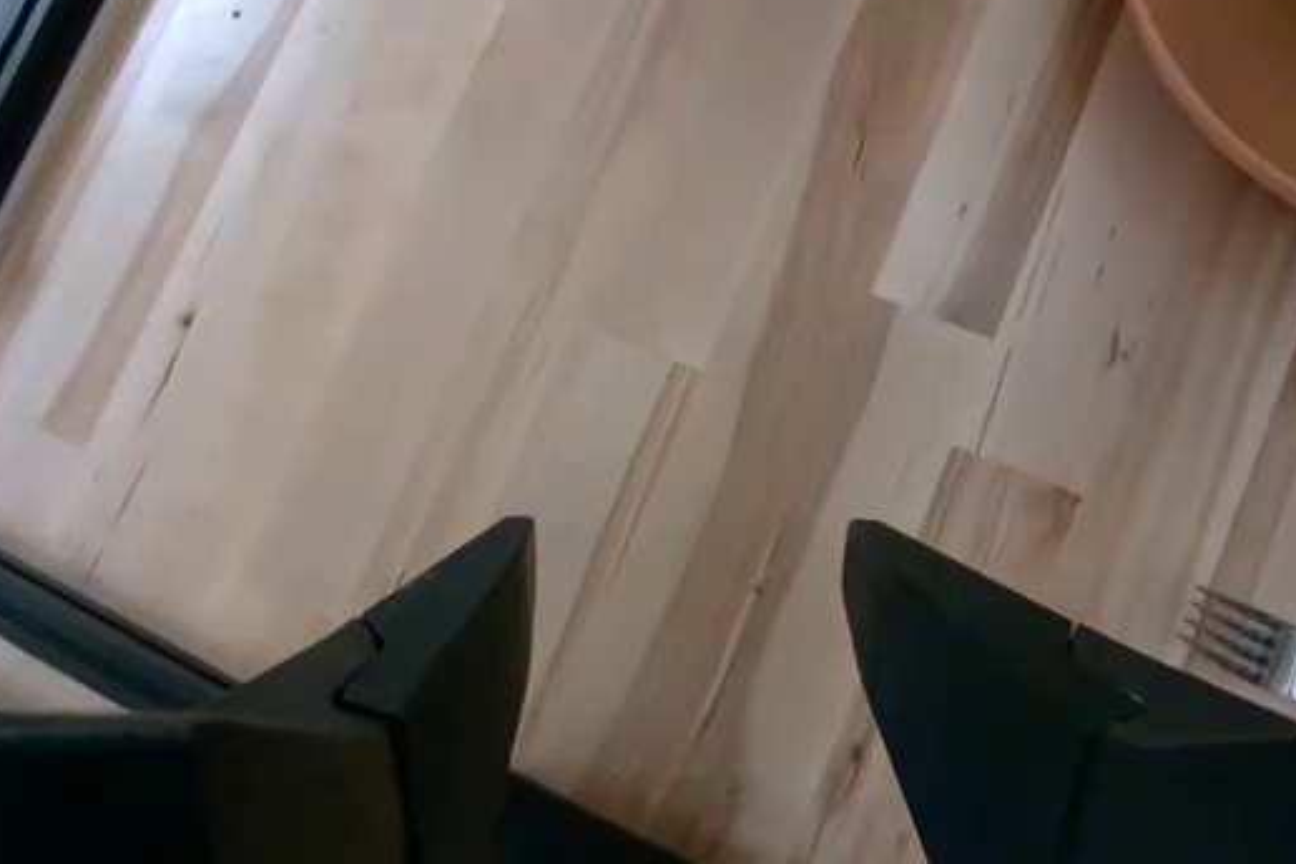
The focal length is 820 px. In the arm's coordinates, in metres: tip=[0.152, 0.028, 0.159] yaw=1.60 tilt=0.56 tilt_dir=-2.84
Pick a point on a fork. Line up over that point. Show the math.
Fork: at (1264, 649)
Going straight down, the gripper lands at: (750, 569)
Offset right in the image ≈ 0.162 m
Offset up in the image ≈ -0.027 m
Image right, in the arm's axes = (cos(yaw), sin(yaw)) = (cos(1.60), sin(1.60)) = (-0.029, 1.000)
Image up, in the arm's axes = (-sin(yaw), cos(yaw)) = (-1.000, -0.029)
Move = offset right × image right + offset up × image up = 0.162 × (-0.029, 1.000) + (-0.027) × (-1.000, -0.029) = (0.022, 0.163) m
Target = tip + move = (0.152, 0.028) + (0.022, 0.163) = (0.174, 0.191) m
Distance to move = √(0.022² + 0.163²) = 0.164 m
Lined up already (within 0.02 m)? 0.164 ≥ 0.02, so no
